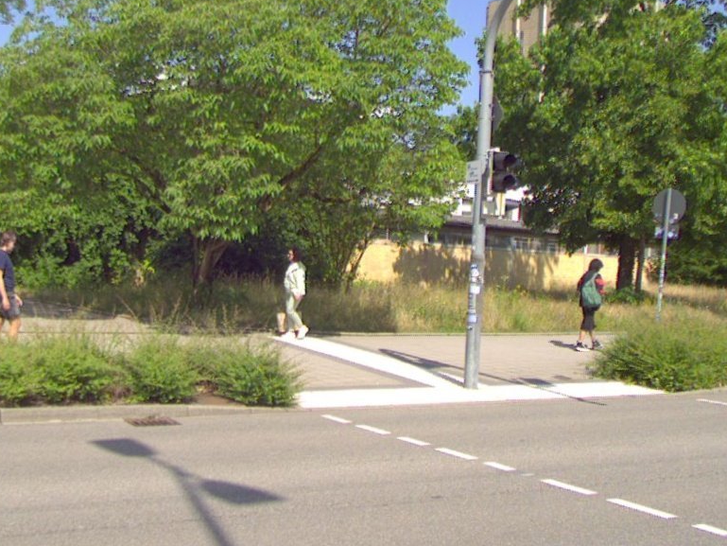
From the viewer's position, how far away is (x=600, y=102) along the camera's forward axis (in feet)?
90.2

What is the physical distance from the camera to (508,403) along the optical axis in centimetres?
1196

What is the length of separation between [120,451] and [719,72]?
873 inches

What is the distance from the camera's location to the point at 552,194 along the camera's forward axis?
32181mm

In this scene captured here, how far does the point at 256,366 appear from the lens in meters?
10.6

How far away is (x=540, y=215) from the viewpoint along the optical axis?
3162 centimetres

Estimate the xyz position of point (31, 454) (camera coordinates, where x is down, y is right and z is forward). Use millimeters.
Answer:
(1429, -2710, 7365)

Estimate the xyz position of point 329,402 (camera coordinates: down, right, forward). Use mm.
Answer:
(1488, -424, 11176)

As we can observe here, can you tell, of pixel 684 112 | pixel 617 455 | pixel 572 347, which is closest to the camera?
pixel 617 455

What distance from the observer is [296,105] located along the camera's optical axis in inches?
605

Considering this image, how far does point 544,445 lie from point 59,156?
10966mm

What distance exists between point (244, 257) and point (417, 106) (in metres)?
10.7

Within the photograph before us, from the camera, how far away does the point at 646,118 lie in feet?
90.6

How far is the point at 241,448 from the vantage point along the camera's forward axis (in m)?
8.12

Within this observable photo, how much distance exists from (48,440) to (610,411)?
6818mm

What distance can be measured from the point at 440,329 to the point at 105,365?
1094 cm

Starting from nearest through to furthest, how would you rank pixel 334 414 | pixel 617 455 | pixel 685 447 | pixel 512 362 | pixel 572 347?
1. pixel 617 455
2. pixel 685 447
3. pixel 334 414
4. pixel 512 362
5. pixel 572 347

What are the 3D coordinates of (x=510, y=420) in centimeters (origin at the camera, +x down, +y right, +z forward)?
(156, 159, 1055)

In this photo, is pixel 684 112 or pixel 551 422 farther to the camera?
pixel 684 112

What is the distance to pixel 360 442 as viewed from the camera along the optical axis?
863cm

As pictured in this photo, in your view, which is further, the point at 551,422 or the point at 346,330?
the point at 346,330

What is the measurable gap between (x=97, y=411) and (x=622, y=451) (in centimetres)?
511
